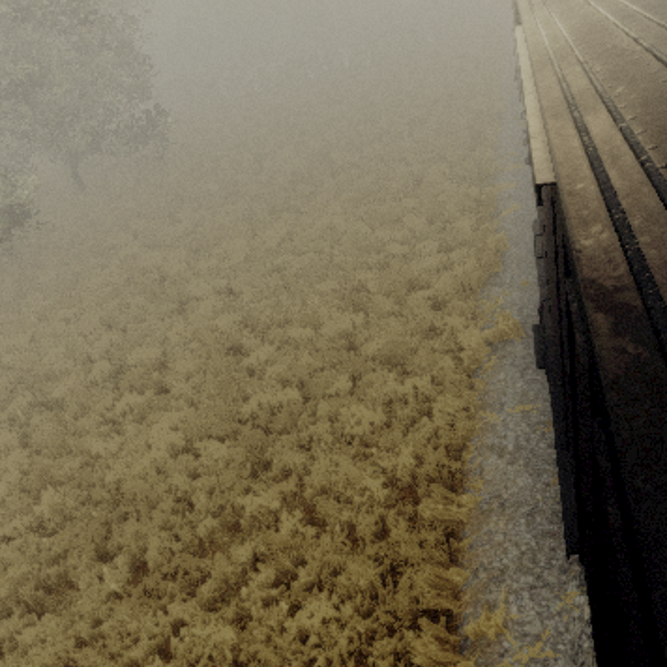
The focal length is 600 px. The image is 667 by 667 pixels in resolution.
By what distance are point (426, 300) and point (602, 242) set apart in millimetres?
10557

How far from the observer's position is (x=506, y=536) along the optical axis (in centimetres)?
736

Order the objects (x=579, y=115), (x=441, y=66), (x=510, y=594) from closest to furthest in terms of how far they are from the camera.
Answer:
(x=579, y=115) → (x=510, y=594) → (x=441, y=66)

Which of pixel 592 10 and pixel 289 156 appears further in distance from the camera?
pixel 289 156

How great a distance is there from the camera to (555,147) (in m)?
4.00

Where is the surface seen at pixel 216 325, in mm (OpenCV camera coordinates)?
(-2604, -228, 13867)

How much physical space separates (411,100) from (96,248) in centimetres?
1870

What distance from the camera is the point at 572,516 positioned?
5.67m

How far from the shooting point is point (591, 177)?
3.36 meters

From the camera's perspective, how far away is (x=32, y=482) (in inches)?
433

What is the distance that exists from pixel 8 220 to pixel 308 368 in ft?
48.8

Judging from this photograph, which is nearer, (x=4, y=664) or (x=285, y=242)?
(x=4, y=664)

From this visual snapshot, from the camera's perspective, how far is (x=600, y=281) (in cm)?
244

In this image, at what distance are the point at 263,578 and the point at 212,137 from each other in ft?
95.5

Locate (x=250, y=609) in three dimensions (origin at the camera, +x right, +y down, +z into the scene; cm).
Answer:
(-103, 349, 787)

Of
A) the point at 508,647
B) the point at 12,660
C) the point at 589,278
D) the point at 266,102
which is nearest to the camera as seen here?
the point at 589,278

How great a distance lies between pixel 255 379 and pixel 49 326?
7.30 meters

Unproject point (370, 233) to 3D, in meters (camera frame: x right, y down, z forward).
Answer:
(1.11, -2.96, 17.34)

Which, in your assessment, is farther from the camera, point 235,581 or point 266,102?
point 266,102

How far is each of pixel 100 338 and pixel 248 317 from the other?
4039 millimetres

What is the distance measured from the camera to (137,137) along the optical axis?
91.4ft
